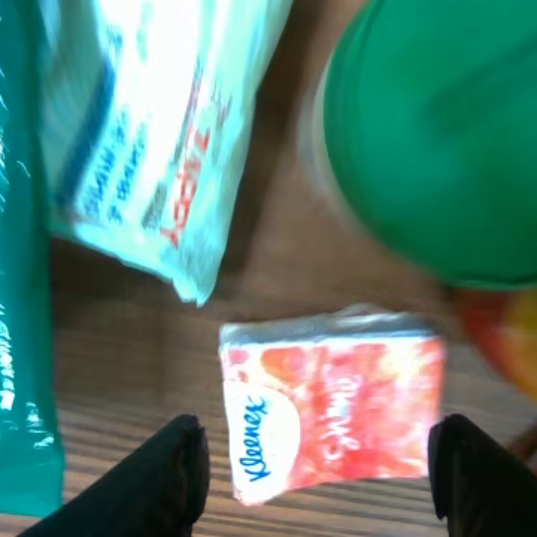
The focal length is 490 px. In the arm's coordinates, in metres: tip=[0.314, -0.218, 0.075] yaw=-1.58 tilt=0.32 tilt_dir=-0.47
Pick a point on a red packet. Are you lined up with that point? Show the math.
Red packet: pixel (331, 375)
Where the gripper would land: (296, 352)
Gap right in the picture ≈ 0.011 m
Gap up in the picture ≈ -0.008 m
Picture right, in the arm's axes = (cos(yaw), sin(yaw)) = (cos(-1.58), sin(-1.58)) = (-0.009, -1.000)
Picture up, in the arm's axes = (-sin(yaw), cos(yaw)) = (1.000, -0.009)
Move = gap right × picture right + gap up × picture up = 0.011 × (-0.009, -1.000) + (-0.008) × (1.000, -0.009) = (-0.008, -0.011) m
New position = tip + move = (0.314, -0.218) + (-0.008, -0.011) = (0.306, -0.229) m
Length of the move = √((-0.008)² + (-0.011)²) = 0.014 m
Lined up (within 0.02 m)? 0.014 < 0.02, so yes
